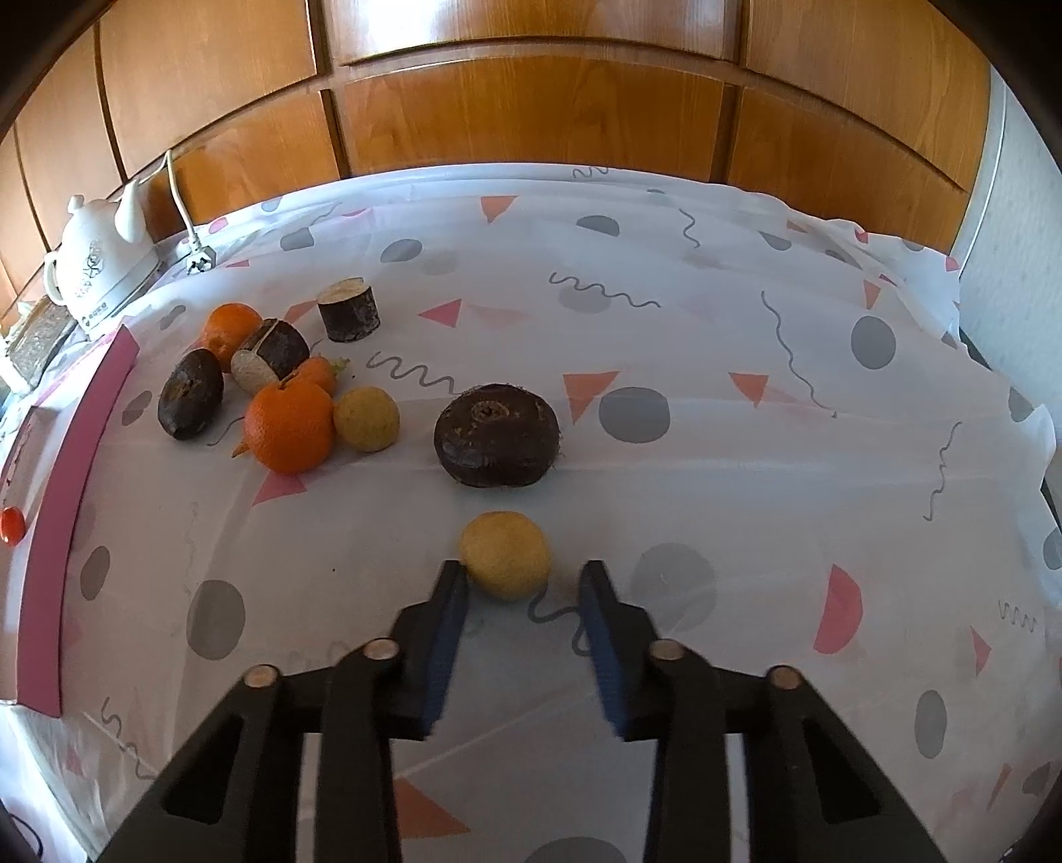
**Question:** I need the width of the biggest dark fruit located at [499, 433]. I need it in meters. Round it. Answer in JSON.
**Answer:** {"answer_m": 0.04}

**Question:** Which is nearer to us in this shot, the dark brown-black round fruit located at [190, 399] or the small round tan fruit located at [503, 549]? Answer in JSON.
**Answer:** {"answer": "small round tan fruit"}

**Question:** What's the depth of the biggest dark fruit located at [499, 433] in this frame, in meters? Round it. Answer in JSON.
**Answer:** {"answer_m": 0.14}

